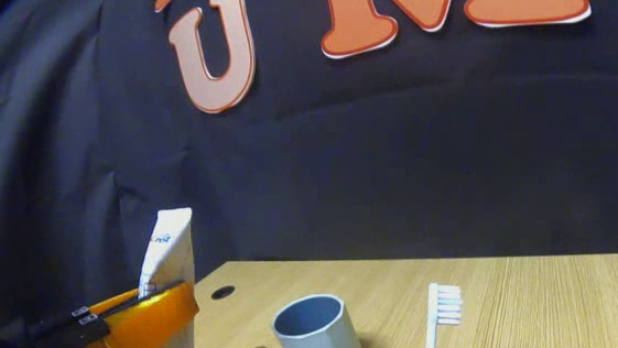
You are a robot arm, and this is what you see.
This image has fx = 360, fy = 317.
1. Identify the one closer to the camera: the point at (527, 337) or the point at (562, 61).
Checking the point at (527, 337) against the point at (562, 61), the one with less depth is the point at (527, 337).
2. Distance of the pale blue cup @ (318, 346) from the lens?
The range from the camera to the pale blue cup @ (318, 346) is 0.271 m.
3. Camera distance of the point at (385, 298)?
The distance between the lens and the point at (385, 298) is 0.455 m.
